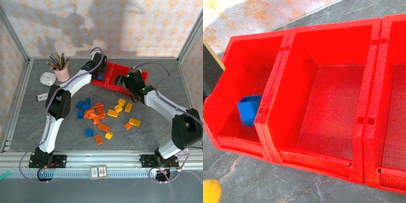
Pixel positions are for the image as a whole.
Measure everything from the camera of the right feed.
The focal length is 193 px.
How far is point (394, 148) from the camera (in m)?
0.230
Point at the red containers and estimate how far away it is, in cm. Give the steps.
Position in the image: (315, 165)
Endpoints: (336, 23), (336, 177)
Size in the image = 177 - 23 = 154 px
Actual size ≈ 18.4 cm
Distance from the camera = focal length · actual size / size in the image = 193 · 18.4 / 154 = 23.1 cm
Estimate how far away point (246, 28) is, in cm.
43.4
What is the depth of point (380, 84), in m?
0.184
